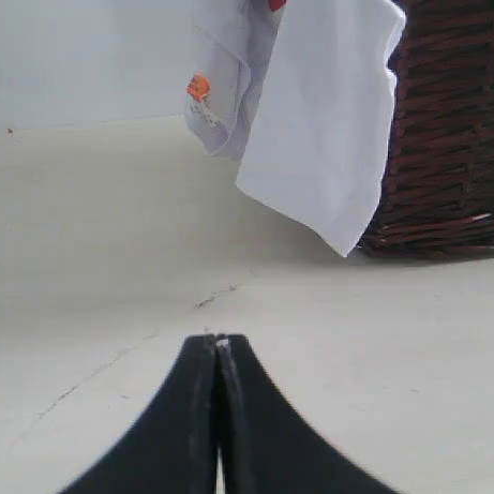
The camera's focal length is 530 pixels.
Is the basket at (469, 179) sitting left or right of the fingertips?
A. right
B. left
A

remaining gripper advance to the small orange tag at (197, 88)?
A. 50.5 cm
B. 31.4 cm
B

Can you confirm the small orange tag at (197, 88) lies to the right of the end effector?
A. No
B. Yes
A

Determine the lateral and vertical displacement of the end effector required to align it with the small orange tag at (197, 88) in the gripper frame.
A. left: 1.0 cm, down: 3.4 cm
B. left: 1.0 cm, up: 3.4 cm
B

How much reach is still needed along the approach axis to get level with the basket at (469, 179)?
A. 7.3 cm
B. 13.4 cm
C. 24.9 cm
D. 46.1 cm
C

